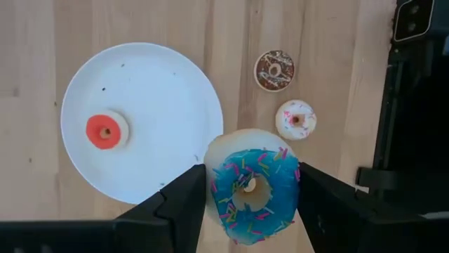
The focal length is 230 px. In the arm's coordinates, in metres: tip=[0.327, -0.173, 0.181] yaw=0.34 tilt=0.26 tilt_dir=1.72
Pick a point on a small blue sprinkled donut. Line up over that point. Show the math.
Small blue sprinkled donut: at (254, 190)
Where the gripper would land: (247, 168)
Error right in the image ≈ 0.002 m
Error up in the image ≈ -0.007 m
Image right, in the arm's axes = (cos(yaw), sin(yaw)) = (cos(0.34), sin(0.34)) = (0.943, 0.333)
Image up, in the arm's axes = (-sin(yaw), cos(yaw)) = (-0.333, 0.943)
Move = error right × image right + error up × image up = 0.002 × (0.943, 0.333) + (-0.007) × (-0.333, 0.943) = (0.004, -0.006) m
Target = tip + move = (0.327, -0.173) + (0.004, -0.006) = (0.331, -0.179) m
Distance to move = √(0.004² + (-0.006)²) = 0.007 m
Lined up already (within 0.02 m)? 0.007 < 0.02, so yes
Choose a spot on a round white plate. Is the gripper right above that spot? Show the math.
Round white plate: at (162, 113)
Where the gripper would land: (247, 168)
Error right in the image ≈ -0.082 m
Error up in the image ≈ 0.022 m
Image right, in the arm's axes = (cos(yaw), sin(yaw)) = (cos(0.34), sin(0.34)) = (0.943, 0.333)
Image up, in the arm's axes = (-sin(yaw), cos(yaw)) = (-0.333, 0.943)
Move = error right × image right + error up × image up = -0.082 × (0.943, 0.333) + 0.022 × (-0.333, 0.943) = (-0.085, -0.007) m
Target = tip + move = (0.327, -0.173) + (-0.085, -0.007) = (0.242, -0.180) m
Distance to move = √((-0.085)² + (-0.007)²) = 0.085 m
Lined up (within 0.02 m)? 0.085 ≥ 0.02, so no
